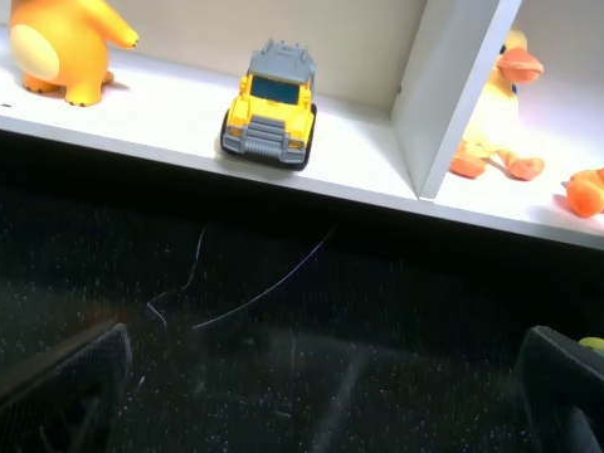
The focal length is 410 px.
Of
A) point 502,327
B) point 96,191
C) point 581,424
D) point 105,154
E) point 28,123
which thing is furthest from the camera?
point 96,191

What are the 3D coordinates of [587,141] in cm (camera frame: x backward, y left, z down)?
(-42.9, -30.1, -9.0)

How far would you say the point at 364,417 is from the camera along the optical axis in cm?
25.4

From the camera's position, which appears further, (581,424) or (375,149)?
(375,149)

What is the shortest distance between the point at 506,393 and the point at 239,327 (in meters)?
0.199

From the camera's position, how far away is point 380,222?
44.2 centimetres

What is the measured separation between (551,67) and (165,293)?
16.09 inches

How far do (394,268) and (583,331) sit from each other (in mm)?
178

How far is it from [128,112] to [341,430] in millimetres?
276

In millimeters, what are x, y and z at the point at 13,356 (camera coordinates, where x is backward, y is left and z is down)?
(-237, 171, 77)

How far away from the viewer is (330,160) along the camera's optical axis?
12.59 inches

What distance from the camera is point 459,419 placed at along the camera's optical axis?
10.52 inches

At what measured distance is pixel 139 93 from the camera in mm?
353

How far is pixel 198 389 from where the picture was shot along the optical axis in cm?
24.6

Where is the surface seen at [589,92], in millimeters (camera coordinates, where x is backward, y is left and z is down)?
(-404, -286, -133)

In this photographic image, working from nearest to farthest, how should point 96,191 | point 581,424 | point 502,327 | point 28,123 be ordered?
point 581,424, point 28,123, point 502,327, point 96,191

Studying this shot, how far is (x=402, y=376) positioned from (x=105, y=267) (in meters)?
0.235

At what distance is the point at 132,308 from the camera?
0.285 meters

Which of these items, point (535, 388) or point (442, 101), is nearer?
point (535, 388)

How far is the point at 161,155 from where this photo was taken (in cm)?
28.8

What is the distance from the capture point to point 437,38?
0.325m

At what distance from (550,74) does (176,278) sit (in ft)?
1.300
